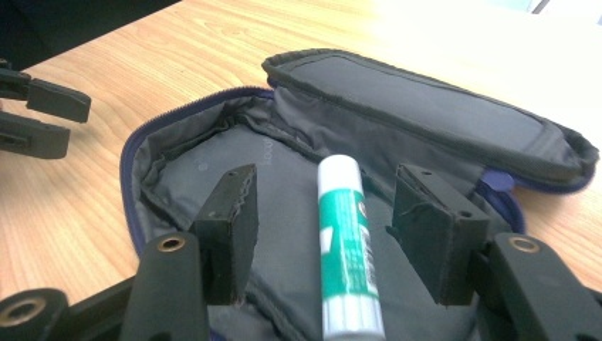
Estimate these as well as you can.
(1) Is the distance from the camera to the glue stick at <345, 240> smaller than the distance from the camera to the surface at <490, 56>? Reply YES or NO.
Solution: YES.
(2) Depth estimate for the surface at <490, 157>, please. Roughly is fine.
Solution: 152 millimeters.
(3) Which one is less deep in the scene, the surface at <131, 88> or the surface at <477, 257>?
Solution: The surface at <477, 257>.
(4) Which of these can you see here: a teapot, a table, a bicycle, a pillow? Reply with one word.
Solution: Table
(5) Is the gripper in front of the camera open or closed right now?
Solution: The gripper is open.
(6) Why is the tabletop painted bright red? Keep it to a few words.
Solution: It isn't red; it's light wood-coloured.
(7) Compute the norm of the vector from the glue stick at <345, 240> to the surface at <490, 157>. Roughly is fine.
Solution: 83 millimeters.
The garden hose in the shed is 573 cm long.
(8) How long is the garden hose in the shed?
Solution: The garden hose is 573 cm long.
